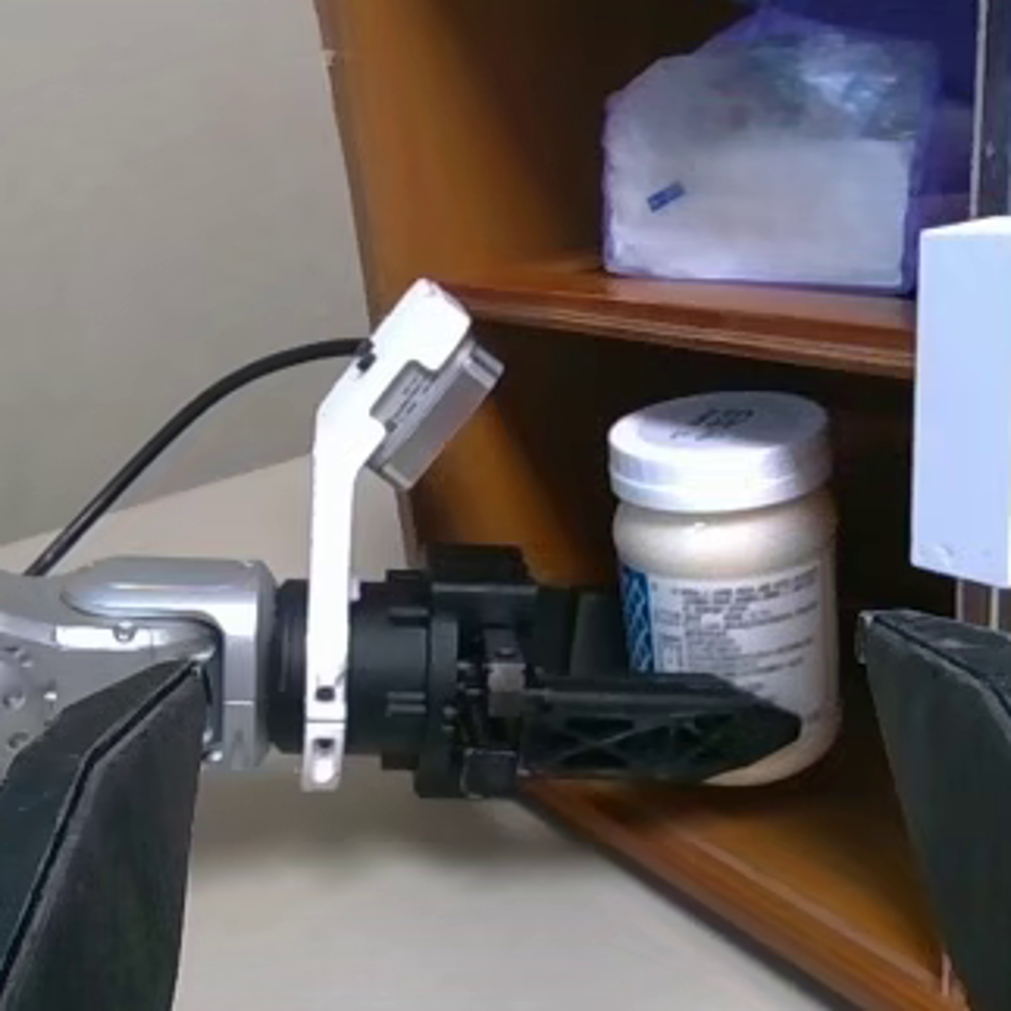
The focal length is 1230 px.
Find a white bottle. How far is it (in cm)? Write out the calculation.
Position in the image: (718, 474)
Endpoints: (623, 599), (832, 580)
Span in the image = sqrt((832 - 623)**2 + (599 - 580)**2) = 210 px
True span ~ 5.0 cm
Depth = focal length * true span / span in the image = 1230 * 5.0 / 210 = 29.3 cm
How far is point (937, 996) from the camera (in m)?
0.253
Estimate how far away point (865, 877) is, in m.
0.297
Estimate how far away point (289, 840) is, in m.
0.376
